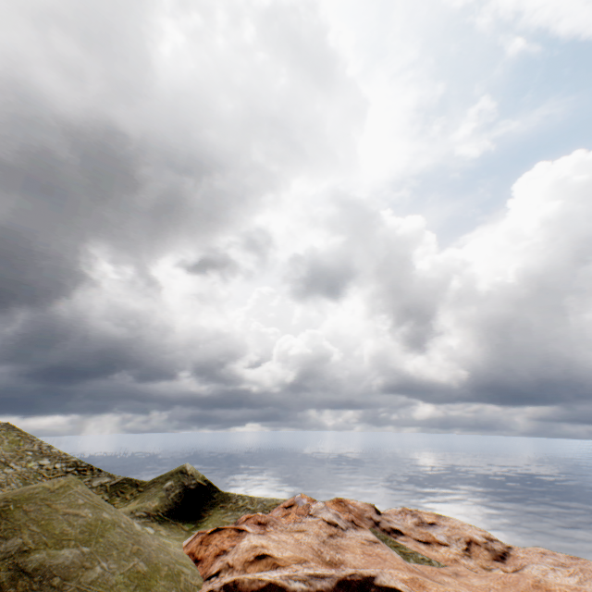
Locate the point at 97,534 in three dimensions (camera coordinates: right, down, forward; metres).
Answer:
(-10.03, 12.04, 14.96)

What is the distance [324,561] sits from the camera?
65.6ft

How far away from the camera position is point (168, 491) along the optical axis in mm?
32031

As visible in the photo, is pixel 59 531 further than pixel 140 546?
No

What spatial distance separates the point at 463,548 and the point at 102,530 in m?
35.7

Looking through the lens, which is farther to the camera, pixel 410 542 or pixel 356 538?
pixel 410 542

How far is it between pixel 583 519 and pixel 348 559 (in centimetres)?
9494

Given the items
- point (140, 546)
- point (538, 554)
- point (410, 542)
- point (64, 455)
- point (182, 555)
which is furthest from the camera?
point (64, 455)

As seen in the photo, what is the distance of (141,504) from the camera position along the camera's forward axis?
29.6 metres

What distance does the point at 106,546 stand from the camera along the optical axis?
47.7ft

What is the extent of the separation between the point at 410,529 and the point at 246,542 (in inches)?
905

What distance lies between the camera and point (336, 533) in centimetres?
2388

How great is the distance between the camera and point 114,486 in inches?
1399

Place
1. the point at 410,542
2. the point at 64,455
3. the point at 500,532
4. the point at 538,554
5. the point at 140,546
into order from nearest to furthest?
1. the point at 140,546
2. the point at 410,542
3. the point at 538,554
4. the point at 64,455
5. the point at 500,532

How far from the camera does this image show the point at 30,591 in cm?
1120

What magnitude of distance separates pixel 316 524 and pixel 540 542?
2740 inches

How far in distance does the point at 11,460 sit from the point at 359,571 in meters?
42.4

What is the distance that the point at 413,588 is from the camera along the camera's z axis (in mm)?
17766

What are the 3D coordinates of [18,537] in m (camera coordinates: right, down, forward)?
(-12.07, 10.50, 12.85)

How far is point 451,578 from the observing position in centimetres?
2442

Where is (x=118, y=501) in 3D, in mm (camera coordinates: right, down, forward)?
(-19861, 23076, 33188)

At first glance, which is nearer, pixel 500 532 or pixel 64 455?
pixel 64 455

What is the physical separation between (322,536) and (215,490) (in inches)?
646
